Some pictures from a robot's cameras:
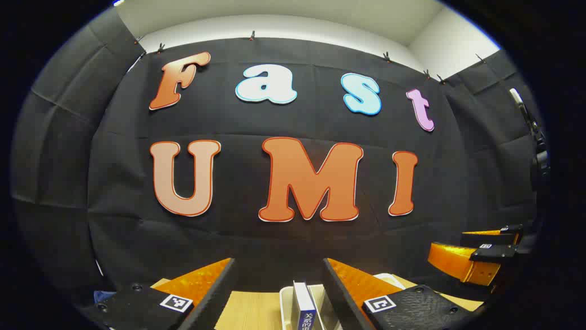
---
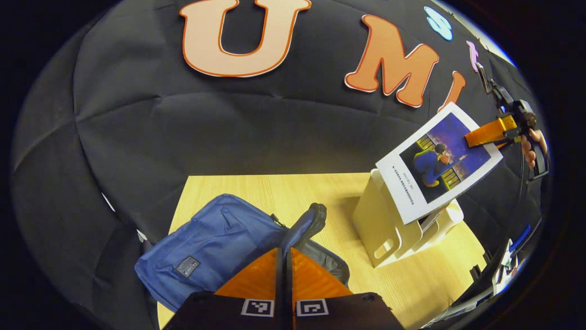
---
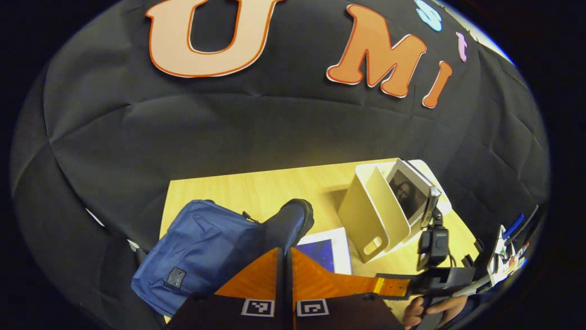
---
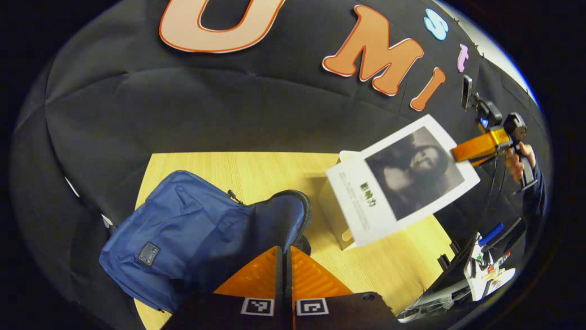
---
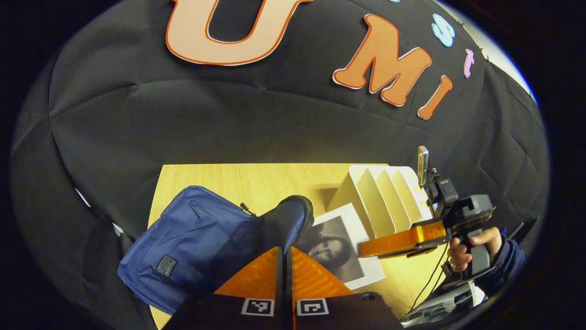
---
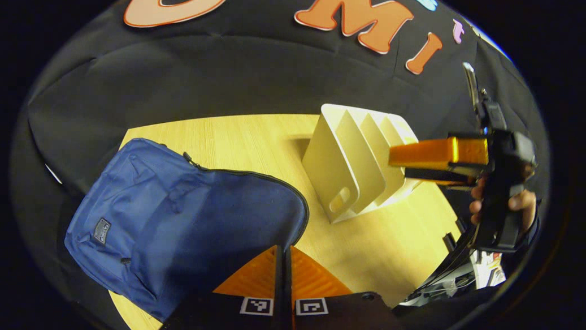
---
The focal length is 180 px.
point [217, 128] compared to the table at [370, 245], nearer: The table at [370, 245].
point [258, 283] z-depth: 7.9 centimetres.
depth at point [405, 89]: 67.7 centimetres.
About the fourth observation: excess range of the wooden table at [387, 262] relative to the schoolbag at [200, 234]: 14.8 centimetres.
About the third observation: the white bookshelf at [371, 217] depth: 40.6 centimetres.
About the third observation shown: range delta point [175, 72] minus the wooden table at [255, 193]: -28.8 centimetres.
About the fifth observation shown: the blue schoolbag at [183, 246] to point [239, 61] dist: 48.5 centimetres.
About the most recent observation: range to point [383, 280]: 32.2 centimetres.
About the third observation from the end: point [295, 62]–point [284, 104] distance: 16.1 centimetres.
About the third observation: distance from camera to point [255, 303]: 5.8 centimetres.
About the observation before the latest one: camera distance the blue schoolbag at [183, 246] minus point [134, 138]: -12.3 centimetres.
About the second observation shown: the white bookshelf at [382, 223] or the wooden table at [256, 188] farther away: The wooden table.
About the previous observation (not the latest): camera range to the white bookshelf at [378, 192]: 49.2 centimetres.
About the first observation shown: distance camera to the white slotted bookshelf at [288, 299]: 39.1 centimetres.
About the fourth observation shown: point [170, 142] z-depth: 51.5 centimetres.
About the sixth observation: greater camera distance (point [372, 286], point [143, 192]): Point [372, 286].
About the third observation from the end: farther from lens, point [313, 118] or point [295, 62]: Point [313, 118].
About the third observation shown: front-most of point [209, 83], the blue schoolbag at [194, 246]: The blue schoolbag at [194, 246].
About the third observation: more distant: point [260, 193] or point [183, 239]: Point [260, 193].
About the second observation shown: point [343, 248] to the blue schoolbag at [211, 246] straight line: 35.2 centimetres.
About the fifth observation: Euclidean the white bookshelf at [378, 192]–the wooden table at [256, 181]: 40.7 centimetres.
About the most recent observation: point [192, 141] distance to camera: 48.3 centimetres.
